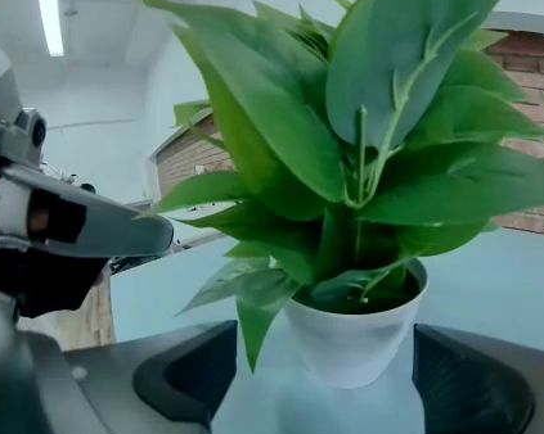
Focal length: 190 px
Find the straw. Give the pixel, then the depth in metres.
I'd need a view that shows the straw, and this one doesn't.
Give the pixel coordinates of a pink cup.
There isn't a pink cup in this view.
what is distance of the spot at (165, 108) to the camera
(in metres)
It's roughly 1.971 m from the lens.
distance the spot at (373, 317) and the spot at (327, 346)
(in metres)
approx 0.037 m
